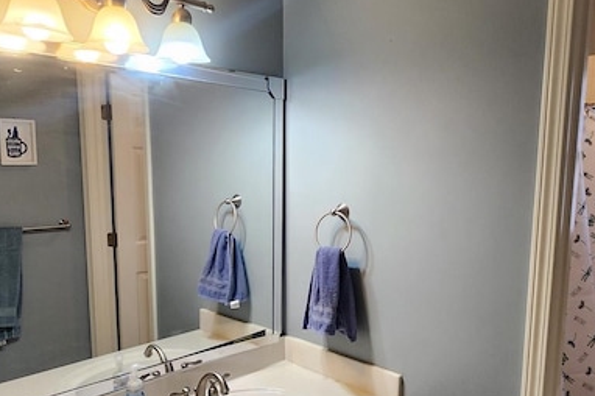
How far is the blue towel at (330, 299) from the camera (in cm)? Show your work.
Edges: (338, 246), (324, 336)
Real span ~ 29.7 cm
Apparent span = sqrt((338 - 324)**2 + (336 - 246)**2) = 91 px
Focal length ~ 530 px
Depth = focal length * real span / apparent span = 530 * 29.7 / 91 = 173.0 cm
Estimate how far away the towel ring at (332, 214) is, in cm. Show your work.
Edges: (342, 204), (343, 252)
Real span ~ 16.1 cm
Apparent span = sqrt((343 - 342)**2 + (252 - 204)**2) = 48 px
Depth = focal length * real span / apparent span = 530 * 16.1 / 48 = 177.8 cm
